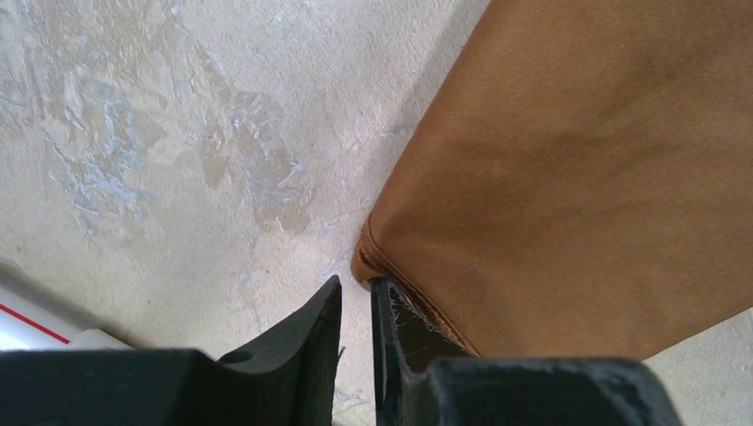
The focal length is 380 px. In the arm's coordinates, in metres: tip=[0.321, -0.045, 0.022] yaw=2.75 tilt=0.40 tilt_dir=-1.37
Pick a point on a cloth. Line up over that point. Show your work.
Cloth: pixel (558, 232)
Where the gripper would land: (367, 269)
Gap right in the image: about 0.063 m
Gap up in the image: about 0.036 m
Image right, in the arm's axes = (cos(yaw), sin(yaw)) = (cos(2.75), sin(2.75)) = (-0.924, 0.382)
Image up, in the arm's axes = (-sin(yaw), cos(yaw)) = (-0.382, -0.924)
Move = gap right * image right + gap up * image up = 0.063 * (-0.924, 0.382) + 0.036 * (-0.382, -0.924) = (-0.072, -0.009) m
Goal = tip + move = (0.321, -0.045) + (-0.072, -0.009) = (0.249, -0.054) m
Distance to move = sqrt((-0.072)^2 + (-0.009)^2) = 0.073 m
Lined up to begin with (within 0.02 m)? 0.073 >= 0.02, so no
